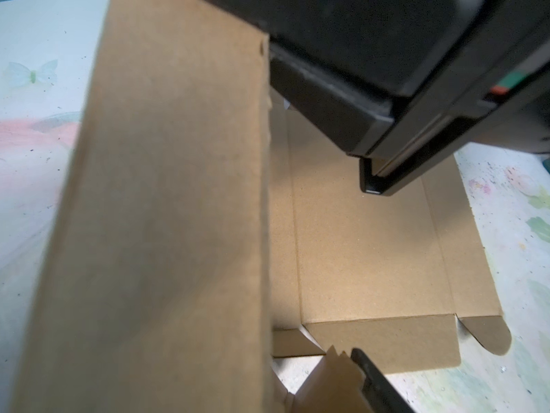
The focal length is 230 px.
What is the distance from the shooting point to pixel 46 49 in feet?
0.852

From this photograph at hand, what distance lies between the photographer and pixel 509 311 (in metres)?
0.210

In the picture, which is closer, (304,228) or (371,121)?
(371,121)

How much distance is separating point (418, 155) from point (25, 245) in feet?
0.853

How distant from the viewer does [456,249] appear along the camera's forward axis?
0.726 ft

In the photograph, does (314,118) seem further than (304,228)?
No

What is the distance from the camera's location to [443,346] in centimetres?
18.3

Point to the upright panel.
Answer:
(167, 214)

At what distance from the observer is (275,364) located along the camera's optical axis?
0.164 metres

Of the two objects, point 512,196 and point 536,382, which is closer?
point 536,382

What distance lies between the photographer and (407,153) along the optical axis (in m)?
0.089

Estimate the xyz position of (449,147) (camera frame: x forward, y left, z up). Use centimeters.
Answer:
(7.7, -5.6, 1.8)

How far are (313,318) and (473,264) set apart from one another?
0.554 ft

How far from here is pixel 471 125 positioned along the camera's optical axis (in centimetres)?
6.9

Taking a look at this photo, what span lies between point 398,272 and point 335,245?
0.062m

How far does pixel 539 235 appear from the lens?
25.5 cm

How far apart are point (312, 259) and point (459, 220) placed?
16.3 centimetres

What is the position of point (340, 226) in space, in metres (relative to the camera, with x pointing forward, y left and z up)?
(0.205, -0.058, -0.018)
